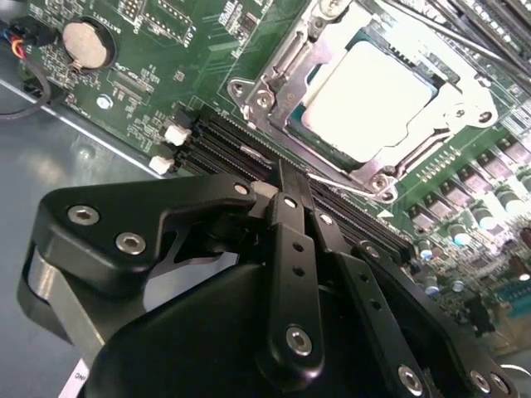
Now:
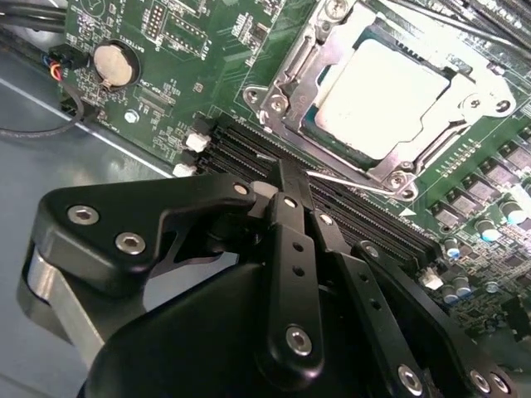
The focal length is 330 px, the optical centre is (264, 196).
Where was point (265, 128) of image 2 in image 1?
[248, 123]
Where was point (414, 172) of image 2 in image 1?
[395, 175]
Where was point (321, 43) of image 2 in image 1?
[313, 40]
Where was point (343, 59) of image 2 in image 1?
[335, 59]
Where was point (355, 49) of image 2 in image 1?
[348, 50]
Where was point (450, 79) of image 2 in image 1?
[438, 87]
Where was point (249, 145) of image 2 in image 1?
[231, 140]
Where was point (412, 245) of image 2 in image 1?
[388, 246]
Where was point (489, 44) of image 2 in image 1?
[477, 55]
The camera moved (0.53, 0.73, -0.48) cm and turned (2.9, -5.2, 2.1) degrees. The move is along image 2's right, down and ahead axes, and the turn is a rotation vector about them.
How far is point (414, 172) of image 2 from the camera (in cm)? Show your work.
Match in image 1: (395, 175)
Lens distortion: small
With the camera's turn undone = (395, 175) rotated by (-2.9, 5.2, -2.1) degrees = (430, 186)
Disparity in x = 430 − 414 = 16 px
Pixels from centre = 430 − 264 = 166 px
Depth = (focal length × move right − pixels from centre × move ahead) ÷ disparity = (330 × 0.53 − 166 × (-0.48)) ÷ 16 = (174.9 − (-79.68)) ÷ 16 = 254.58 ÷ 16 = 15.9 cm
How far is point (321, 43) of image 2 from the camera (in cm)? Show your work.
Match in image 1: (313, 40)
Lens distortion: small
With the camera's turn undone = (313, 40) rotated by (-2.9, 5.2, -2.1) degrees = (337, 55)
Disparity in x = 337 − 321 = 16 px
Pixels from centre = 337 − 264 = 73 px
Depth = (focal length × move right − pixels from centre × move ahead) ÷ disparity = (330 × 0.53 − 73 × (-0.48)) ÷ 16 = (174.9 − (-35.04)) ÷ 16 = 209.94 ÷ 16 = 13.1 cm
